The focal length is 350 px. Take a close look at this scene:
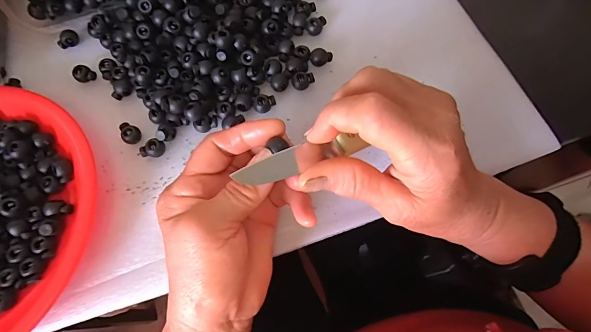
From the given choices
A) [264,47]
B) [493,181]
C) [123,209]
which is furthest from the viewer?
[264,47]

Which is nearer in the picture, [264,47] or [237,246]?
[237,246]

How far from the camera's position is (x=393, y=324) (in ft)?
1.17

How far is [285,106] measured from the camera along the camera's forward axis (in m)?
0.30

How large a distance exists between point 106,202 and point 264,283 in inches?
5.91

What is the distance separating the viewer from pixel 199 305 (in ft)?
0.66

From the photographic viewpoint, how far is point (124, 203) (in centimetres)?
28.2

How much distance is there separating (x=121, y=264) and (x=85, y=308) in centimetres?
3.7

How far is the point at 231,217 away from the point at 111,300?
126 mm

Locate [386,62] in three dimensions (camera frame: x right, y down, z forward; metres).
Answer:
(0.081, -0.093, 0.314)

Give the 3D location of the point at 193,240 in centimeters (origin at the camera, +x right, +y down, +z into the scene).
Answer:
(-5.7, 4.2, 19.5)

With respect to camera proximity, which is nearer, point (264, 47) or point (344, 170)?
point (344, 170)

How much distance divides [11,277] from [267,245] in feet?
0.62

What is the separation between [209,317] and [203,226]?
5.5cm

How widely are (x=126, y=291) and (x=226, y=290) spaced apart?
10.2cm

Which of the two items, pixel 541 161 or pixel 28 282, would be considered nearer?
pixel 28 282

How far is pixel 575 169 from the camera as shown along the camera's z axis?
3.550ft

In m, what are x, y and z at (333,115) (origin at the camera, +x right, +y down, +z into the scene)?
(0.021, -0.027, 0.191)

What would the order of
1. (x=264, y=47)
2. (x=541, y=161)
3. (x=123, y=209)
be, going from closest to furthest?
(x=123, y=209) < (x=264, y=47) < (x=541, y=161)

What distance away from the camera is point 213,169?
22.4 centimetres

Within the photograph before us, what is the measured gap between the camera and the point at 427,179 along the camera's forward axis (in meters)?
0.19

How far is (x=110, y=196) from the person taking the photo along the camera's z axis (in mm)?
285

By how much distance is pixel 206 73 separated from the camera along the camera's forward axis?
0.30 metres
